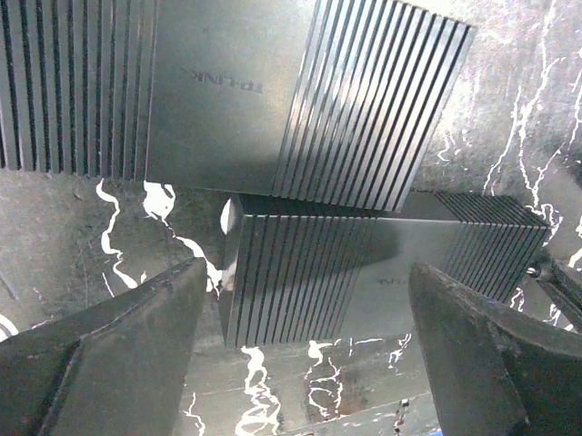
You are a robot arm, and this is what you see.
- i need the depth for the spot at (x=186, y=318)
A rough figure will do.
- I'd say 0.13 metres.
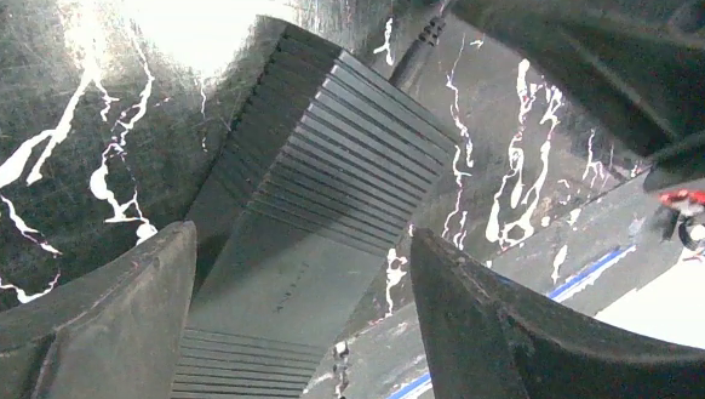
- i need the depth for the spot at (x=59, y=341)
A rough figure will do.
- I'd say 0.07 metres.
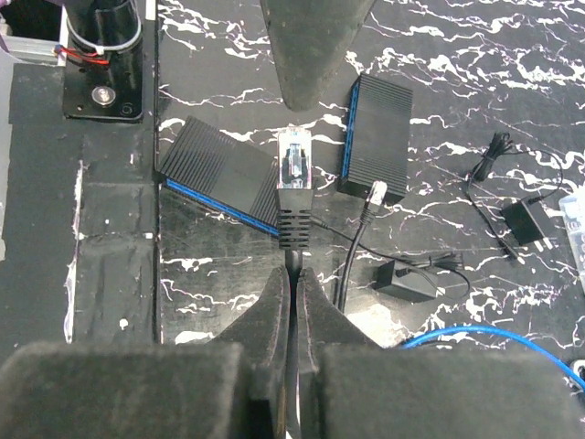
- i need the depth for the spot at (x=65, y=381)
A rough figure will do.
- I'd say 0.03 metres.
